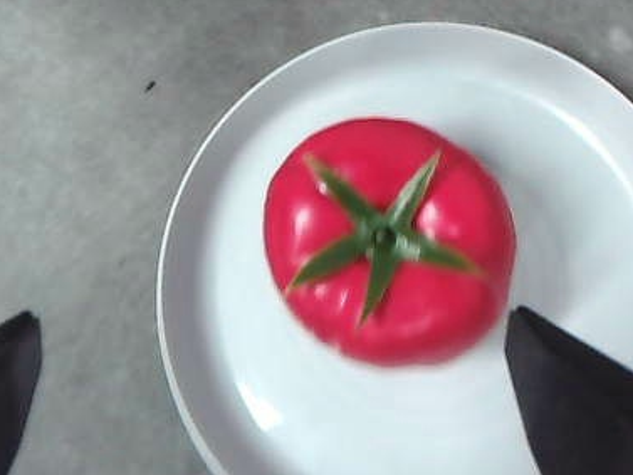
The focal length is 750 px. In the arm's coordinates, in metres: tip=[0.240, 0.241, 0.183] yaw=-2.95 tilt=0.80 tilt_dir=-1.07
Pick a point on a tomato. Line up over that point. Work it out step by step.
Tomato: pixel (390, 239)
Going straight down, the gripper lands at: (406, 400)
Gap right in the image ≈ 0.007 m (as if seen from straight overhead; perspective puts the point's pixel left of the landing spot)
Gap up in the image ≈ 0.039 m
Image right, in the arm's axes = (cos(yaw), sin(yaw)) = (cos(-2.95), sin(-2.95)) = (-0.982, -0.190)
Image up, in the arm's axes = (-sin(yaw), cos(yaw)) = (0.190, -0.982)
Move = gap right × image right + gap up × image up = 0.007 × (-0.982, -0.190) + 0.039 × (0.190, -0.982) = (0.001, -0.040) m
New position = tip + move = (0.240, 0.241) + (0.001, -0.040) = (0.241, 0.201) m
Length of the move = √(0.001² + (-0.040)²) = 0.040 m
Lined up before moving (within 0.02 m)? 0.040 ≥ 0.02, so no
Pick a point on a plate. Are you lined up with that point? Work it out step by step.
Plate: pixel (596, 188)
Going straight down, the gripper lands at: (406, 400)
Gap right in the image ≈ 0.069 m
Gap up in the image ≈ 0.069 m
Image right, in the arm's axes = (cos(yaw), sin(yaw)) = (cos(-2.95), sin(-2.95)) = (-0.982, -0.190)
Image up, in the arm's axes = (-sin(yaw), cos(yaw)) = (0.190, -0.982)
Move = gap right × image right + gap up × image up = 0.069 × (-0.982, -0.190) + 0.069 × (0.190, -0.982) = (-0.055, -0.081) m
New position = tip + move = (0.240, 0.241) + (-0.055, -0.081) = (0.185, 0.160) m
Length of the move = √((-0.055)² + (-0.081)²) = 0.098 m
Lined up (within 0.02 m)? 0.098 ≥ 0.02, so no
